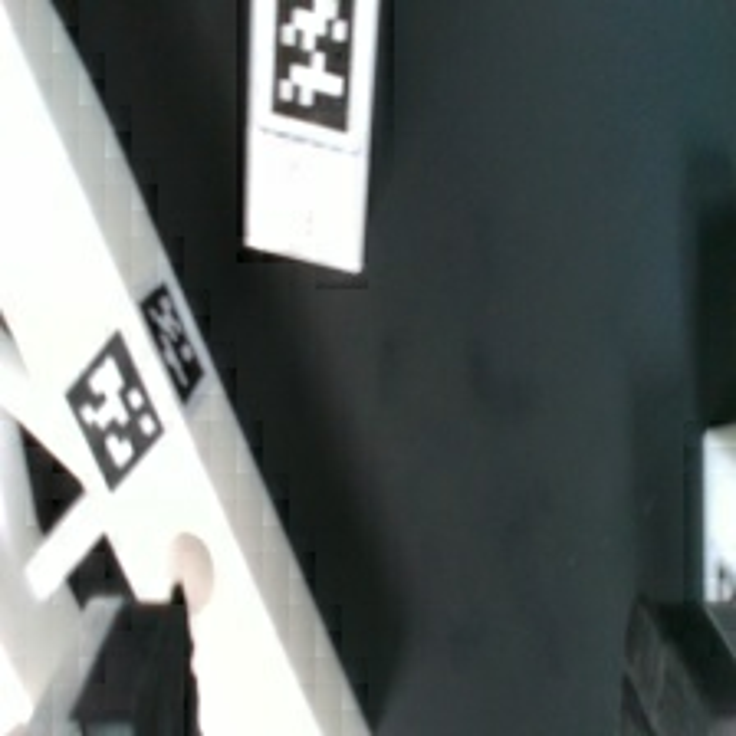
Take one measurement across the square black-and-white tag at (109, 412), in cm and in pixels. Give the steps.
Physical span ~ 1.9 cm
Opposite edges: (80, 426), (145, 396)
Apparent span = sqrt((145 - 80)**2 + (426 - 396)**2) = 72 px
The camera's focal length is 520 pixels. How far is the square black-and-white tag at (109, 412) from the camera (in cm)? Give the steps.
Distance from the camera = focal length * physical span / apparent span = 520 * 1.9 / 72 = 13.7 cm
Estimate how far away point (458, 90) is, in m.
0.162
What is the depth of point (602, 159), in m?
0.166
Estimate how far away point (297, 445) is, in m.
0.179
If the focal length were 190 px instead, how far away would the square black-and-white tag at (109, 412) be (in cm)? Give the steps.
Distance from the camera = focal length * physical span / apparent span = 190 * 1.9 / 72 = 5.0 cm
